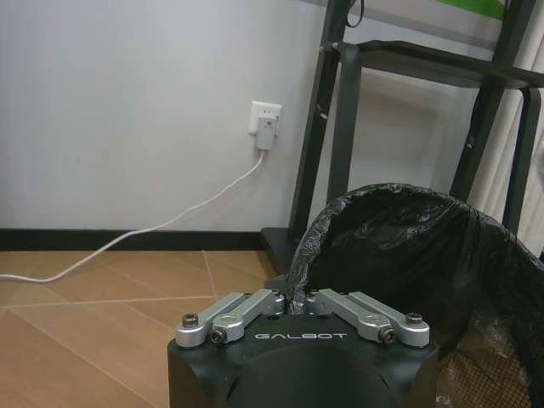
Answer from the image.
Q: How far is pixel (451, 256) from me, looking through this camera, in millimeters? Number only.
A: 250
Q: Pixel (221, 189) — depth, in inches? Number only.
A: 37.2
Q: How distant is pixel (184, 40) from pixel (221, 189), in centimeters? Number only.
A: 38.3
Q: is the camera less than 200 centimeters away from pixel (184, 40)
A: yes
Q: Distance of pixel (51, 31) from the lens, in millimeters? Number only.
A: 704
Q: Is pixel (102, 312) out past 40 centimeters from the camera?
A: yes
